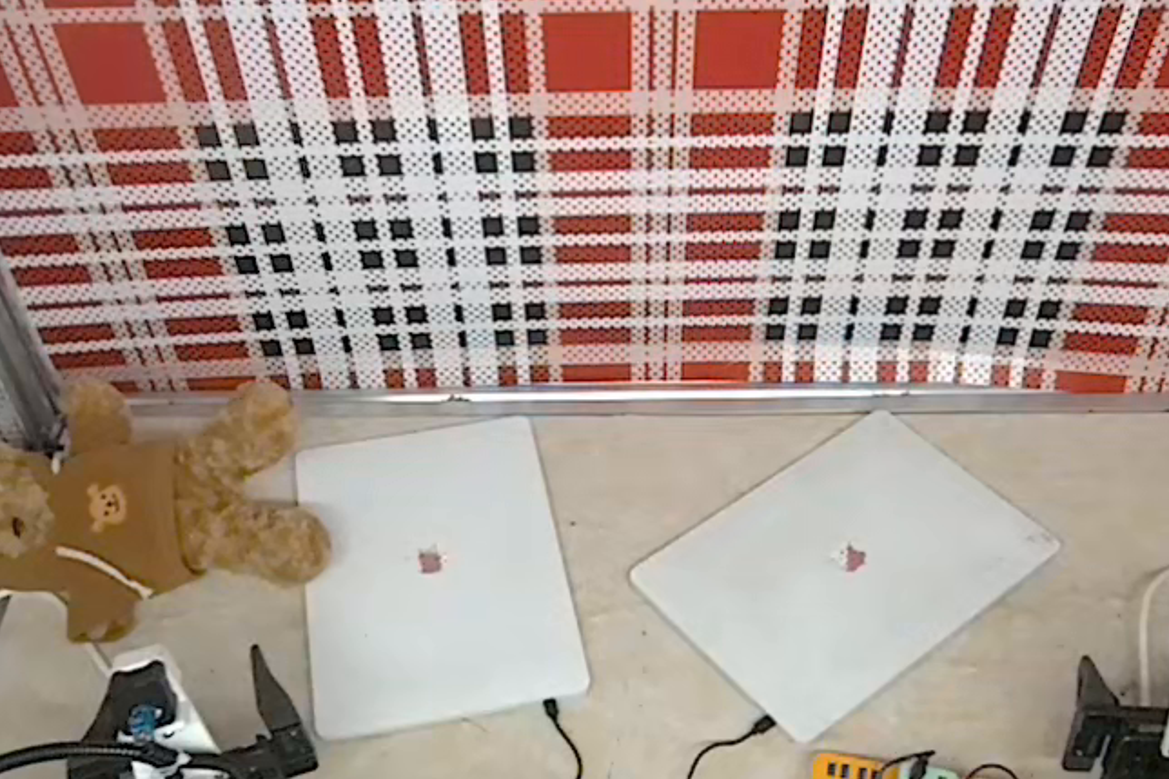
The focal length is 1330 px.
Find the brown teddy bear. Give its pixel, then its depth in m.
(104, 516), 1.047 m
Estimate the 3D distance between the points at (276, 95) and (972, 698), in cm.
71.8
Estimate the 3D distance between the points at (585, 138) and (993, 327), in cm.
43.3
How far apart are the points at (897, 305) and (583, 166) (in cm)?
33.3
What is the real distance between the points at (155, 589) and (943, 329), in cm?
73.9
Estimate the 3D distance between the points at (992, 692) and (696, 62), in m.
0.542
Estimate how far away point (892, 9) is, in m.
0.990
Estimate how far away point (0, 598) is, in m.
1.093
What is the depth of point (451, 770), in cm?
99.8
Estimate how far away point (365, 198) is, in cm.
112.2
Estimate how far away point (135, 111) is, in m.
1.045
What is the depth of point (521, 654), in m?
1.047
